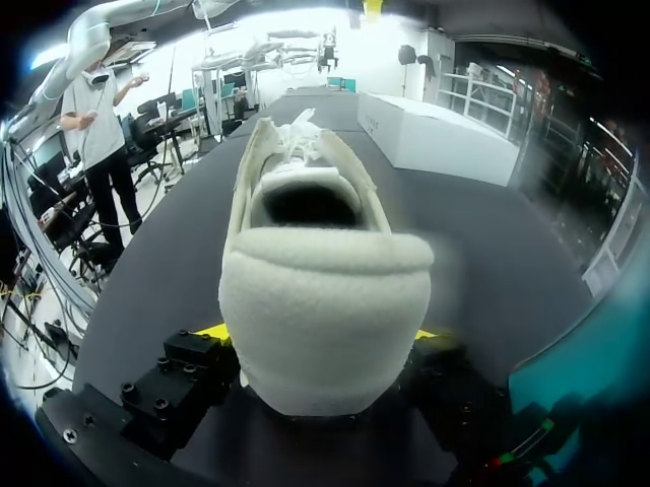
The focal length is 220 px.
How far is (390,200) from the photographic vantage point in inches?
9.94

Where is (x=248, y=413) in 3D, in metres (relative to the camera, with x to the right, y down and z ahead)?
(-0.042, 0.102, 0.095)

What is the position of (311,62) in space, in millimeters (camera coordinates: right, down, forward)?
(-118, -3128, 2684)

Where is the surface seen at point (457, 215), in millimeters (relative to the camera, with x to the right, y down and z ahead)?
(181, -38, 235)

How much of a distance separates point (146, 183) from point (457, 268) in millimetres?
3276

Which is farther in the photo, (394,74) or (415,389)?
(394,74)

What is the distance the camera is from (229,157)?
37.6 cm

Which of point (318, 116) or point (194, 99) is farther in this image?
point (194, 99)

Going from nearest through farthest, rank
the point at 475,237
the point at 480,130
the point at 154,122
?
the point at 475,237
the point at 480,130
the point at 154,122

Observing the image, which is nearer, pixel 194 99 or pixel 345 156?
pixel 345 156

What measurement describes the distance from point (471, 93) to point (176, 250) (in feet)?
14.448

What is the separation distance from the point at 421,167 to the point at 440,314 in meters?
0.271

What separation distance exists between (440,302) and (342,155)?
0.134m

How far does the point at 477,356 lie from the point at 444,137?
320 mm

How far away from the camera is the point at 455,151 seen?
0.290 metres

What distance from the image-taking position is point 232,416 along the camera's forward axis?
3.61 inches

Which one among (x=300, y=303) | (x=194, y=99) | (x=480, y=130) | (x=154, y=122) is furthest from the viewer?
(x=194, y=99)

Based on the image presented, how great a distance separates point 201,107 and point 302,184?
2473 mm

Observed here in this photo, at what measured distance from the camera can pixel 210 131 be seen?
1.741 metres

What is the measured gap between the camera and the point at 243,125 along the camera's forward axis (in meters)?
0.609

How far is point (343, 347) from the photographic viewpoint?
0.052 m

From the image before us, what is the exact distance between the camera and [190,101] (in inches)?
59.46

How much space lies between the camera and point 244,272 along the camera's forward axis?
52mm
